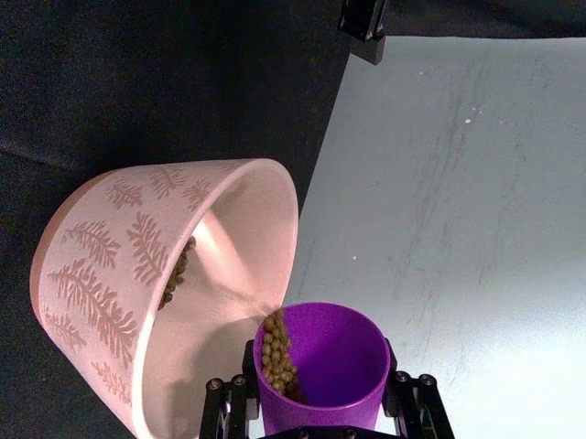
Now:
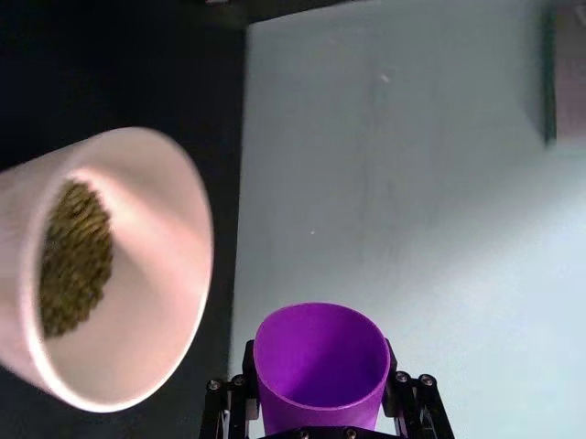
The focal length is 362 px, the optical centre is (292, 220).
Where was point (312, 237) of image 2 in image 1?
[353, 262]
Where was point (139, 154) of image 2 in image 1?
[257, 179]
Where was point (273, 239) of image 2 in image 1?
[313, 254]
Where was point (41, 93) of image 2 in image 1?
[168, 90]
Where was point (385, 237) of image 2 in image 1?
[427, 282]
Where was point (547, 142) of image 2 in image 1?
out of view
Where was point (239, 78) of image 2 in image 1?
[331, 95]
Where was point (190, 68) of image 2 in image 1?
[294, 80]
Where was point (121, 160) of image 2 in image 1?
[236, 180]
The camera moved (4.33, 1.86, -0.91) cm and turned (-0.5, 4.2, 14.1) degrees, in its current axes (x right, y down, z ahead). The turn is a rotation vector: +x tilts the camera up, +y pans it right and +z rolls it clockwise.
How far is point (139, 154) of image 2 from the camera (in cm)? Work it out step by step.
Same point in image 1: (257, 179)
Lens distortion: small
Corrected for the turn = (257, 179) rotated by (0.5, -4.2, -14.1) degrees = (221, 189)
Parallax in x = 221 - 139 = 82 px
Pixels from centre = 221 - 292 = -71 px
Depth = (focal length · move right - pixels from centre · move ahead) / parallax = (362 · 4.33 - (-71) · (-0.91)) / 82 = (1567.46 - 64.61) / 82 = 1502.85 / 82 = 18.3 cm
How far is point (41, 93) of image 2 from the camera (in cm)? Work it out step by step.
Same point in image 1: (168, 90)
Lens distortion: small
Corrected for the turn = (168, 90) rotated by (0.5, -4.2, -14.1) degrees = (108, 121)
Parallax in x = 108 - 41 = 67 px
Pixels from centre = 108 - 292 = -184 px
Depth = (focal length · move right - pixels from centre · move ahead) / parallax = (362 · 4.33 - (-184) · (-0.91)) / 67 = (1567.46 - 167.44) / 67 = 1400.02 / 67 = 20.9 cm
